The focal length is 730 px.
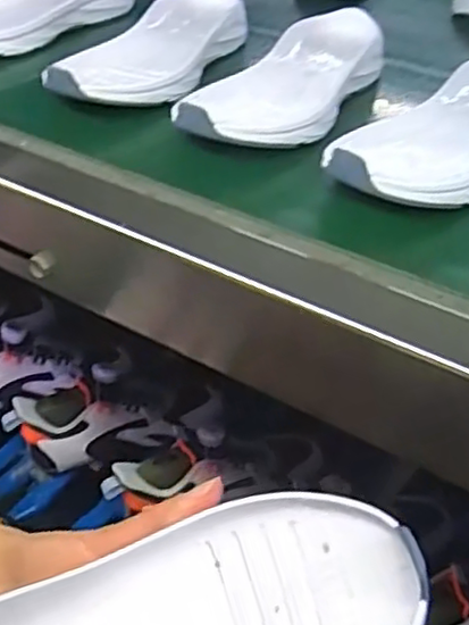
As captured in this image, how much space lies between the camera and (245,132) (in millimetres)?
467

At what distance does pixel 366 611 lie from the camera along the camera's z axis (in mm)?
276

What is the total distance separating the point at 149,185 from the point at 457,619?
42.1 cm

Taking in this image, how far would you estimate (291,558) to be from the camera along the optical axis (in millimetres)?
300

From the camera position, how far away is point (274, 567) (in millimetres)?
302

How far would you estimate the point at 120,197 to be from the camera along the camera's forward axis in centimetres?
45.1

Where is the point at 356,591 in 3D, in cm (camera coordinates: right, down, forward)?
(4.8, 11.0, 28.2)

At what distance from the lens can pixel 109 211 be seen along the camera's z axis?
1.424 ft

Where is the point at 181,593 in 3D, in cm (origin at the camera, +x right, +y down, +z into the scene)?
(-2.2, 12.0, 30.8)

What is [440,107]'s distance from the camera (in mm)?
496

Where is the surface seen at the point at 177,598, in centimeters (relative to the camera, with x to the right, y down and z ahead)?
(-2.4, 12.1, 30.7)

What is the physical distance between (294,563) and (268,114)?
0.32 metres

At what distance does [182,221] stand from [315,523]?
0.20 m

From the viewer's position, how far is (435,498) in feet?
2.24

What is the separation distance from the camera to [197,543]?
1.037ft

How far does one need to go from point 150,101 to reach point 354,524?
35.4 centimetres
